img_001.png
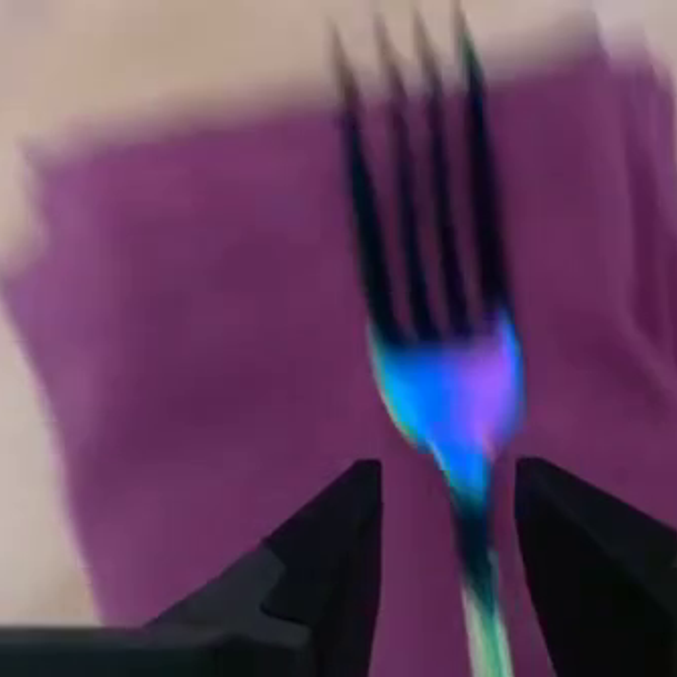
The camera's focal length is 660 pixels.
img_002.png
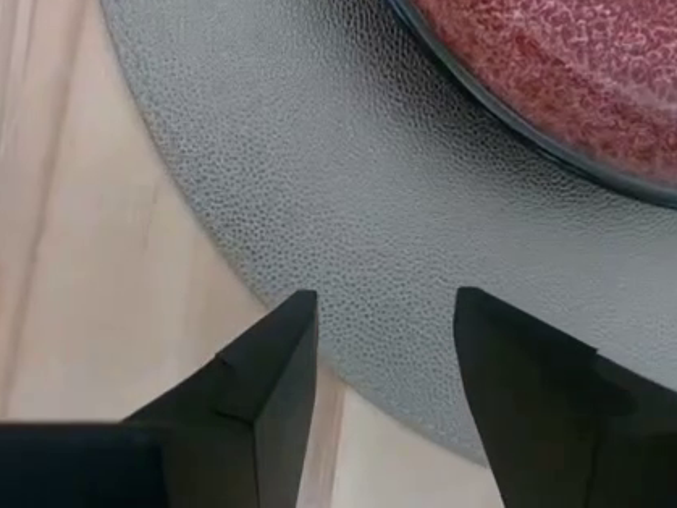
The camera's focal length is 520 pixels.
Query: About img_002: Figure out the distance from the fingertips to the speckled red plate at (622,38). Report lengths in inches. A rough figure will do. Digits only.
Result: 4
